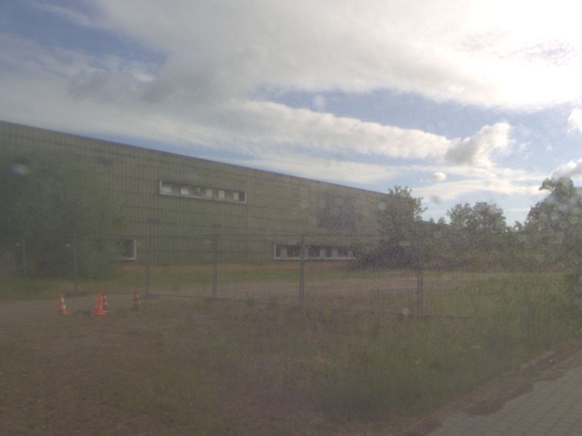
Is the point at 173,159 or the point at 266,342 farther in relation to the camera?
the point at 173,159

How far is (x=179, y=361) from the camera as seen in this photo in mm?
8708

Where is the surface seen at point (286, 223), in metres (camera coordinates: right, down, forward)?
(-0.27, 0.57, 68.39)

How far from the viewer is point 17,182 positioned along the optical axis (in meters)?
30.5

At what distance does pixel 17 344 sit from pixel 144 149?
44646mm

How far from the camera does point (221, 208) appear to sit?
6076 cm

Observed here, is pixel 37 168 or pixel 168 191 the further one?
pixel 168 191

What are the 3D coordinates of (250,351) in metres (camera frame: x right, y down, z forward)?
(-0.60, 2.00, 9.35)

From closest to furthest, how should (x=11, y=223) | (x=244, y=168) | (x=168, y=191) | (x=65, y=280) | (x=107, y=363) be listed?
1. (x=107, y=363)
2. (x=65, y=280)
3. (x=11, y=223)
4. (x=168, y=191)
5. (x=244, y=168)

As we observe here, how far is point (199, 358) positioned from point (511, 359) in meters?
4.50

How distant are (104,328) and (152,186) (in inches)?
1696

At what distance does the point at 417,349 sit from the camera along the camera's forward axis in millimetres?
7761

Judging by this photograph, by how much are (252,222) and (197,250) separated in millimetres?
8013

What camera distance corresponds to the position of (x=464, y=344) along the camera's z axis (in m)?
8.64

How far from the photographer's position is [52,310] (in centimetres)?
1634

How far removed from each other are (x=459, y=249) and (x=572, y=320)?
5392cm

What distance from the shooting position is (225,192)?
61.9 metres

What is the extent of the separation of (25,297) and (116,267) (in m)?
10.0

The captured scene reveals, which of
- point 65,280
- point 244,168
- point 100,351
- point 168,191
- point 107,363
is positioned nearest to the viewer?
point 107,363

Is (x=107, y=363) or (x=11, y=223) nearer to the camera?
(x=107, y=363)

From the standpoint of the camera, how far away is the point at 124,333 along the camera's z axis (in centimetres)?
1198

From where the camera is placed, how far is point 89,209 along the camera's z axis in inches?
1371

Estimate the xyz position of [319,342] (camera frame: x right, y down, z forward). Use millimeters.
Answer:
(511, 2075, 10282)
